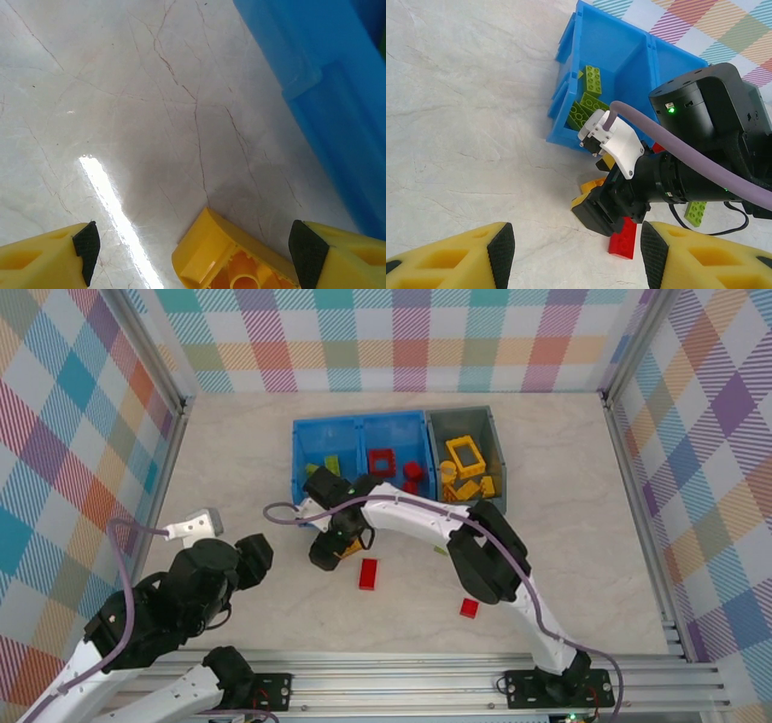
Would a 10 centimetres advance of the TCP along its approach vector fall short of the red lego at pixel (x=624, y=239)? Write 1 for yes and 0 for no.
1

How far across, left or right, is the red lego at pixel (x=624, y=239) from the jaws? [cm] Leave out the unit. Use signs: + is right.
+7.5

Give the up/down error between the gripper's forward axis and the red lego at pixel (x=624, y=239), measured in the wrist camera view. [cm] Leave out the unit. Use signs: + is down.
+21.5

